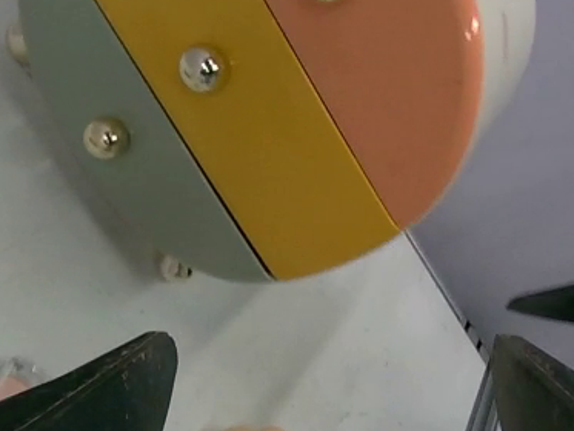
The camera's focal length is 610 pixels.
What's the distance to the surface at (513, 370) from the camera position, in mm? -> 122
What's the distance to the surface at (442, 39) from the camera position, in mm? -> 217
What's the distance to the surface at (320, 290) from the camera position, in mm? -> 507
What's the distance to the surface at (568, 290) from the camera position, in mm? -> 334
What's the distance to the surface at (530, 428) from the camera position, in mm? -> 108
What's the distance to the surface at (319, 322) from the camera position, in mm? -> 490
